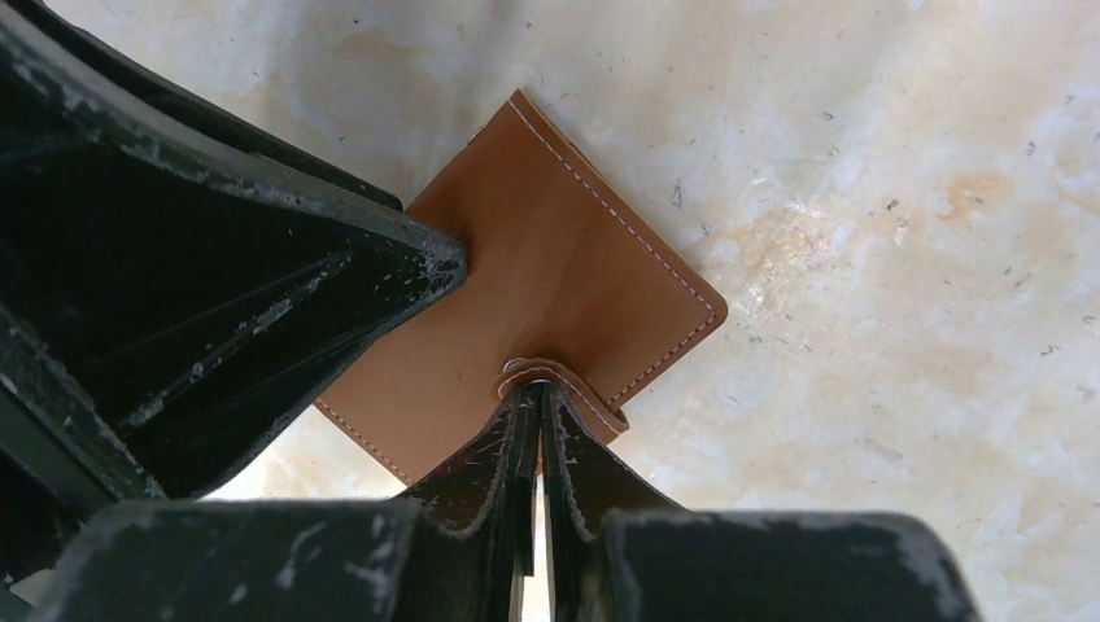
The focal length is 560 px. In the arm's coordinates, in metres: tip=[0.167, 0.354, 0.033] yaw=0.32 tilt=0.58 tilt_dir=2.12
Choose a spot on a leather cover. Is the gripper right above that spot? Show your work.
Leather cover: at (583, 305)
Going straight down, the gripper lands at: (546, 361)
Gap right in the picture: about 0.011 m
Gap up in the picture: about 0.022 m
Picture right, in the arm's axes = (cos(yaw), sin(yaw)) = (cos(0.32), sin(0.32)) = (0.949, 0.315)
Picture up, in the arm's axes = (-sin(yaw), cos(yaw)) = (-0.315, 0.949)
Move = gap right * picture right + gap up * picture up = 0.011 * (0.949, 0.315) + 0.022 * (-0.315, 0.949) = (0.004, 0.024) m
New position = tip + move = (0.167, 0.354) + (0.004, 0.024) = (0.171, 0.378) m
Distance to move = sqrt(0.004^2 + 0.024^2) = 0.024 m
Lined up (within 0.02 m)? 0.024 >= 0.02, so no
